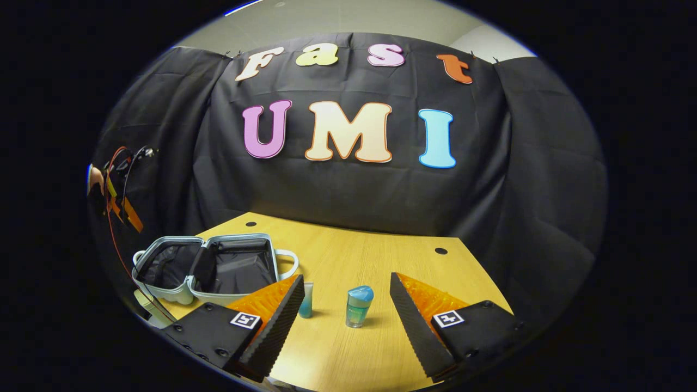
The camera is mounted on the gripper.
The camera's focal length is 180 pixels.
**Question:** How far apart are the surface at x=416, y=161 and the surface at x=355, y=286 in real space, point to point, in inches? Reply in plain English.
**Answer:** 22.6in

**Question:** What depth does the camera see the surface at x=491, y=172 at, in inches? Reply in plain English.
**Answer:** It's roughly 24.7in from the lens.

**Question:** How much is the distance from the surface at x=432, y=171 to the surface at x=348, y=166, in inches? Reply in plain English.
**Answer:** My estimate is 14.1in.

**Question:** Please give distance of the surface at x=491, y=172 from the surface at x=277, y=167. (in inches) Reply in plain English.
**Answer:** Straight line: 41.2in.

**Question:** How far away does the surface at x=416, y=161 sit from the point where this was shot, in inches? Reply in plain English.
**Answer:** Somewhere near 26.4in.

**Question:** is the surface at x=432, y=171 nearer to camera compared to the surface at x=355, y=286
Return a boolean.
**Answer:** False

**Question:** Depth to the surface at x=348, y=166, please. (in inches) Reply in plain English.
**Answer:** I'd estimate 28.0in.

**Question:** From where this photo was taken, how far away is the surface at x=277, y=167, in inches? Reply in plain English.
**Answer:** Maybe 29.8in.

